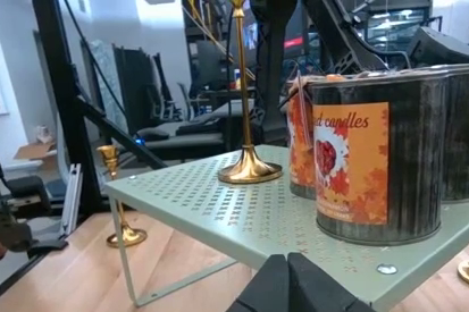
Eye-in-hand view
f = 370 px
- How much distance separates the camera from the orange label at (351, 125)?
- approximately 17.1 cm
- How far does the orange label at (351, 125) extend at its longest?
- approximately 5.7 cm
